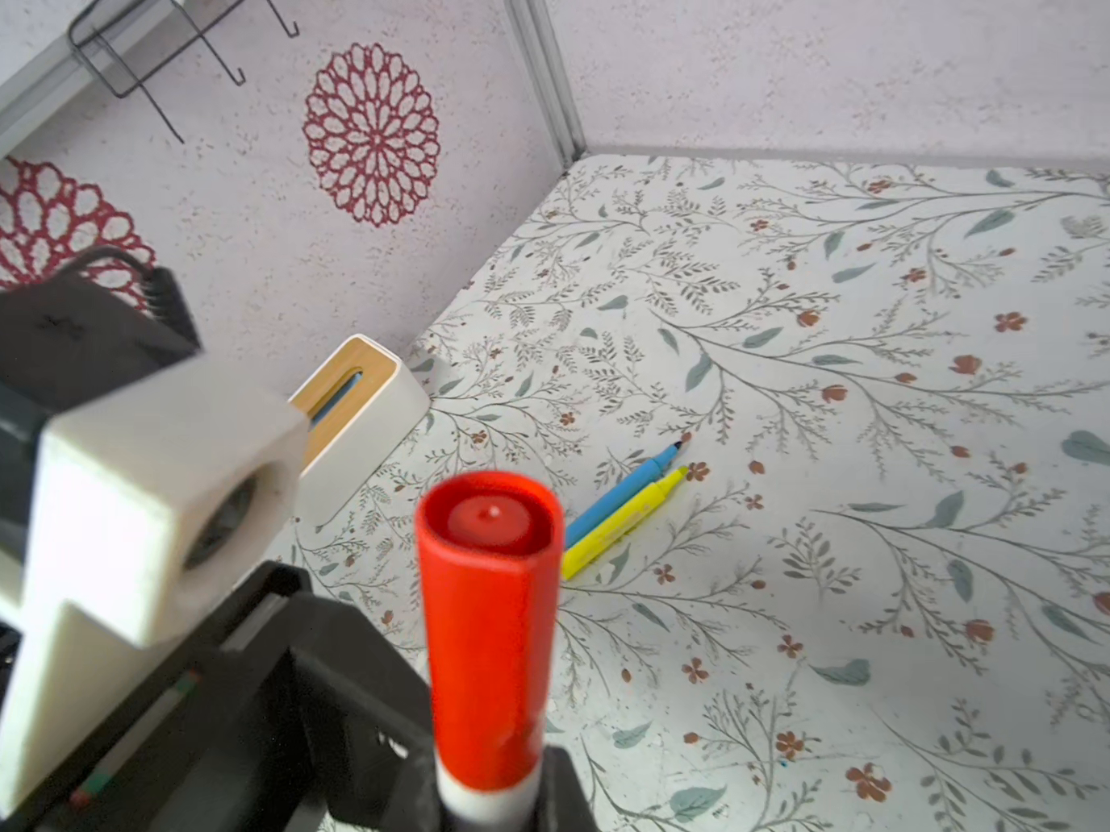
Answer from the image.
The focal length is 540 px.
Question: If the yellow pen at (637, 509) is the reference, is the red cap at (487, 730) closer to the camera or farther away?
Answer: Closer.

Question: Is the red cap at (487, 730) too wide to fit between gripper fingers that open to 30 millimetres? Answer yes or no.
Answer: No.

